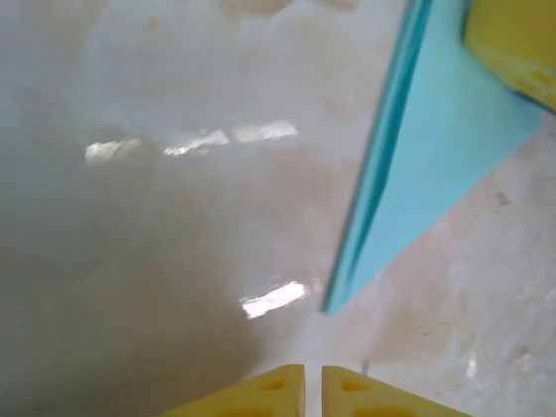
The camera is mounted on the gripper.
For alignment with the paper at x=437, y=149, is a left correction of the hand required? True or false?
false
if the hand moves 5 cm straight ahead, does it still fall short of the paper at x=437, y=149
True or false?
true
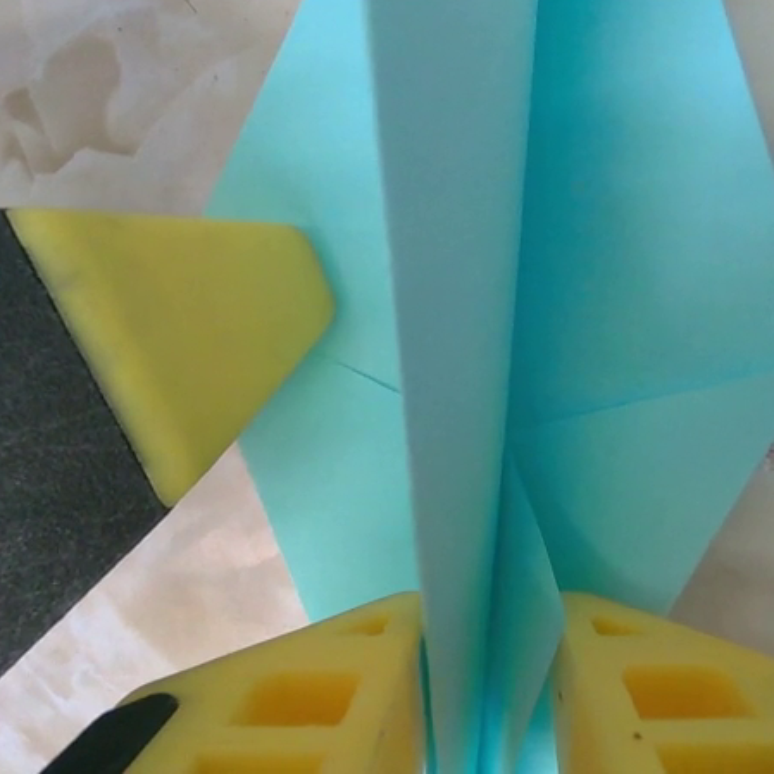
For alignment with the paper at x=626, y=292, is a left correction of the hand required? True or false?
false
